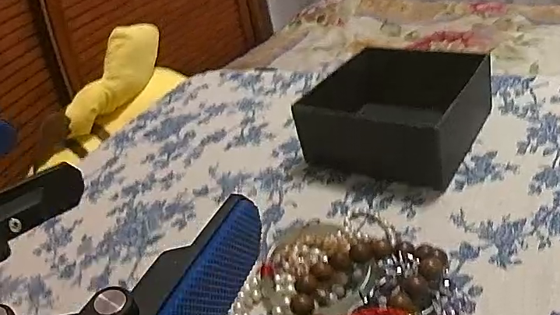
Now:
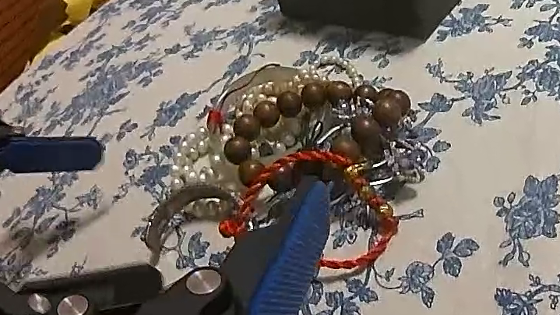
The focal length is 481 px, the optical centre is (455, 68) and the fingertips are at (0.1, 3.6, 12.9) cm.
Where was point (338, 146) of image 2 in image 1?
[394, 301]
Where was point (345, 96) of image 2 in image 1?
[388, 252]
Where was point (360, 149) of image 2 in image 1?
[412, 302]
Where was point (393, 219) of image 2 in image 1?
out of view
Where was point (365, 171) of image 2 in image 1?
out of view
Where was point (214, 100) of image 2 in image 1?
[263, 254]
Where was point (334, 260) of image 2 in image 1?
out of view
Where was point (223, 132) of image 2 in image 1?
[277, 284]
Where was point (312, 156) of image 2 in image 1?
[375, 312]
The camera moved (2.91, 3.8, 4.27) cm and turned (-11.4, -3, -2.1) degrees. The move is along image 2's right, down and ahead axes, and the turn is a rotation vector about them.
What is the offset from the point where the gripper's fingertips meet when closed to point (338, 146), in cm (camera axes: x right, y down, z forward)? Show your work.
In image 1: (394, 301)
Lens distortion: significant, but it mostly cancels in the depth
With the camera's turn undone = (394, 301) rotated by (11.4, 3, 2.1) degrees = (417, 189)
Parallax in x = 417 - 338 = 79 px
Pixels from centre = 417 - 455 = -38 px
Depth = (focal length · move right - pixels from centre · move ahead) / parallax = (481 · 2.91 - (-38) · 4.27) / 79 = (1399.71 - (-162.26)) / 79 = 1561.97 / 79 = 19.8 cm
Right of the camera ≈ -5.0 cm
Down from the camera ≈ 3.3 cm
From the fingertips = (right, down, depth) - fingertips = (-5.0, 3.3, 19.8) - (0.1, 3.6, 12.9) = (-5.1, -0.3, 6.9) cm
Would the fingertips close on that exact spot? no
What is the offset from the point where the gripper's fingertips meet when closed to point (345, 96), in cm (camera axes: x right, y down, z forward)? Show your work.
In image 1: (388, 252)
Lens distortion: significant, but it mostly cancels in the depth
With the camera's turn undone = (388, 252) rotated by (11.4, 3, 2.1) degrees = (412, 146)
Parallax in x = 412 - 345 = 67 px
Pixels from centre = 412 - 455 = -43 px
Depth = (focal length · move right - pixels from centre · move ahead) / parallax = (481 · 2.91 - (-43) · 4.27) / 67 = (1399.71 - (-183.61)) / 67 = 1583.32 / 67 = 23.6 cm
Right of the camera = (x - centre x) · depth / focal length = (345 - 455) · 23.6 / 481 = -5.4 cm
Down from the camera = (y - centre y) · depth / focal length = (96 - 68) · 23.6 / 481 = 1.4 cm
From the fingertips = (right, down, depth) - fingertips = (-5.4, 1.4, 23.6) - (0.1, 3.6, 12.9) = (-5.5, -2.2, 10.7) cm
Would the fingertips close on that exact spot? no
